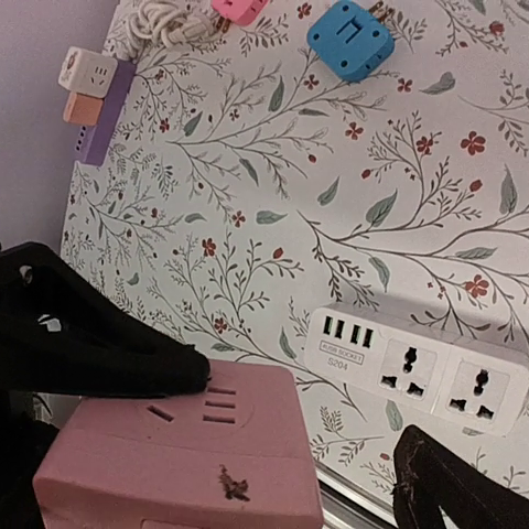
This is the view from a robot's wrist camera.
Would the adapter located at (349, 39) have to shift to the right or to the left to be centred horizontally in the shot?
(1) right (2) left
2

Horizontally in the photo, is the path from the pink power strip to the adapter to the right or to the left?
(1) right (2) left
1

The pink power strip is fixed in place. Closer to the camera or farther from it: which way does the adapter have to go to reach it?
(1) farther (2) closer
2

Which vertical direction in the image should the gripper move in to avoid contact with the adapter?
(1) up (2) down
2

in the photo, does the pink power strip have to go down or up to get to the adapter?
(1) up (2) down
1

